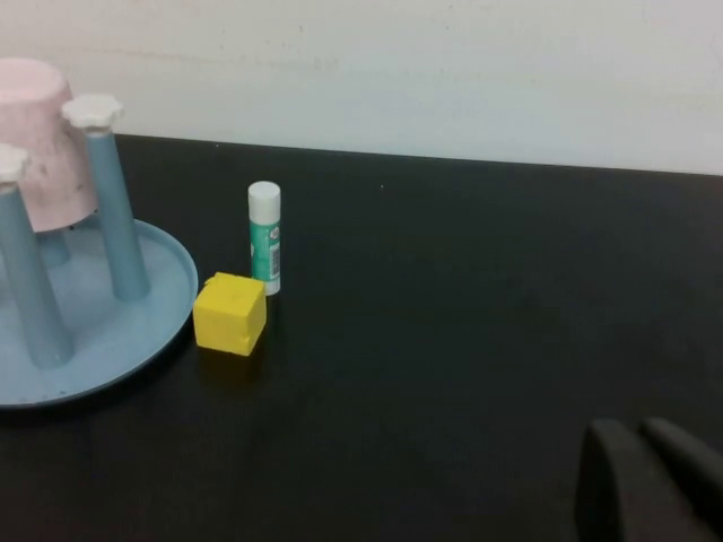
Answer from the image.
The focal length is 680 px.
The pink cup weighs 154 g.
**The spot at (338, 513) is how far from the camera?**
31.3 centimeters

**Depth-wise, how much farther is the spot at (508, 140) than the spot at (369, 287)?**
13.1 centimeters

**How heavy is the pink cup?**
154 g

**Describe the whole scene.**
A black tabletop stands against a white wall. On the left is a round light-blue rack with upright posts and a pink cup upside down on it, and next to it are a yellow block and a white-capped glue stick. Dark, blurry gripper fingers show at the lower right, and the rest of the table is mostly empty.

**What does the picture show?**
A glue stick and a yellow block sit on a black table beside a blue rack holding a pink cup.

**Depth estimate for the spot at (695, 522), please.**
8.2 centimeters

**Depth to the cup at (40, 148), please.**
34.5 centimeters

